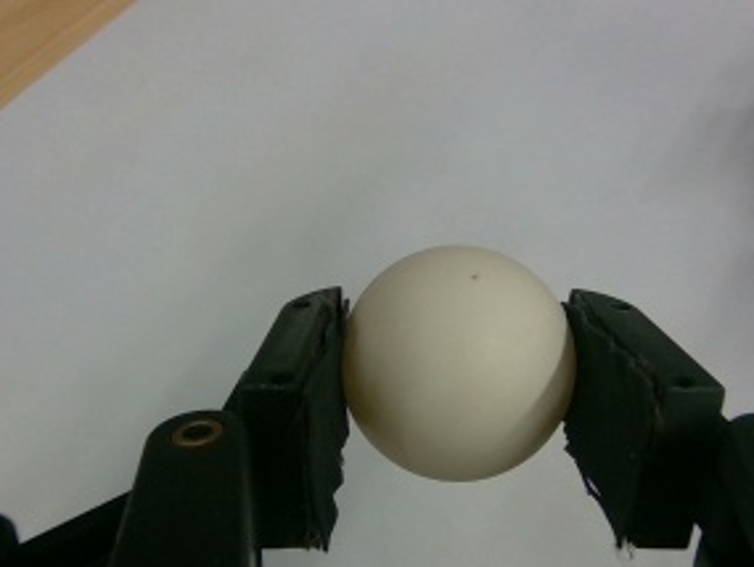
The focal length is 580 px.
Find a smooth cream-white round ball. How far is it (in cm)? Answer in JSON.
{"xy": [459, 340], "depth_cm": 8.4}
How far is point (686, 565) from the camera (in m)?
0.230
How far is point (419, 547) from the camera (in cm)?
22.7
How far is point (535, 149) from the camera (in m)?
0.301
